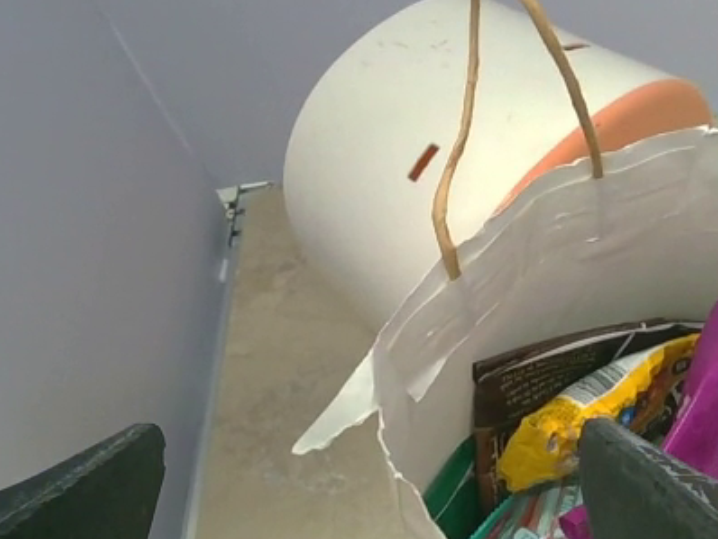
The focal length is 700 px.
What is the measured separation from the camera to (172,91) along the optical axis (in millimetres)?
679

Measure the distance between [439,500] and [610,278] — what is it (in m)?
0.129

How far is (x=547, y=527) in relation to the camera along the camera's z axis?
311mm

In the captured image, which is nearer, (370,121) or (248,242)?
(370,121)

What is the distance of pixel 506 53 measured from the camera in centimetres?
39.2

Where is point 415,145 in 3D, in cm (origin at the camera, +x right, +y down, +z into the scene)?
(3.1, -6.6, 37.8)

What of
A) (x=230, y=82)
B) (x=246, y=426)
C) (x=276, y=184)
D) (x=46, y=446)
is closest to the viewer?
(x=46, y=446)

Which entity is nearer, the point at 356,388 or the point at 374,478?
the point at 356,388

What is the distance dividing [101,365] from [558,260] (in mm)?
362

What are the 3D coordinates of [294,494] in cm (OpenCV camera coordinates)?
(-4.9, 17.5, 53.8)

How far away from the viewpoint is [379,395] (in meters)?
0.239

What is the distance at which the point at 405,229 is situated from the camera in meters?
0.372

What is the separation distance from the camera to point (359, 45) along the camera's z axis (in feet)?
1.421

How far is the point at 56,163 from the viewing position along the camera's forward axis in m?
0.518

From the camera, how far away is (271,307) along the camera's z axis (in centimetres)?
65.8

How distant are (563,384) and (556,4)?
0.393m

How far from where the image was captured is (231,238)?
751mm

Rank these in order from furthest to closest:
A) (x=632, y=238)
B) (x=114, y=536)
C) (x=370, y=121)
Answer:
1. (x=370, y=121)
2. (x=632, y=238)
3. (x=114, y=536)

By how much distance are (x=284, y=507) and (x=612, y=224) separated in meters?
0.356

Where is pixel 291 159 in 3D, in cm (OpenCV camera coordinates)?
(-4.2, -6.8, 44.8)

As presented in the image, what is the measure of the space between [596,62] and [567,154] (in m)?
0.077

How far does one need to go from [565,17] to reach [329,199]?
0.314 meters
